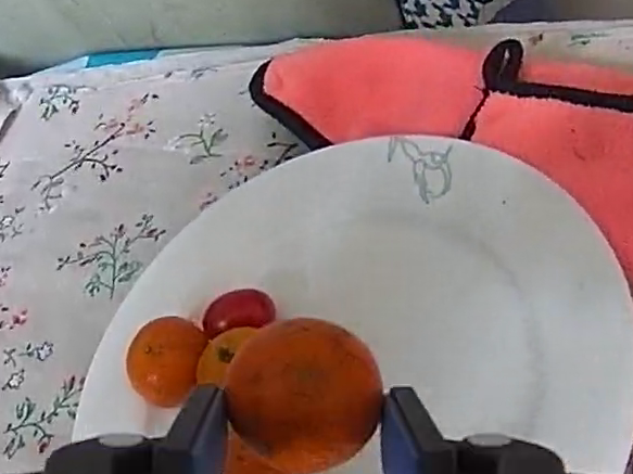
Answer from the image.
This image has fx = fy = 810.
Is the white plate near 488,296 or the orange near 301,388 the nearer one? the orange
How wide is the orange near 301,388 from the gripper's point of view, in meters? 0.027 meters
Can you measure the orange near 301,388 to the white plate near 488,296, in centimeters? 14.0 centimeters
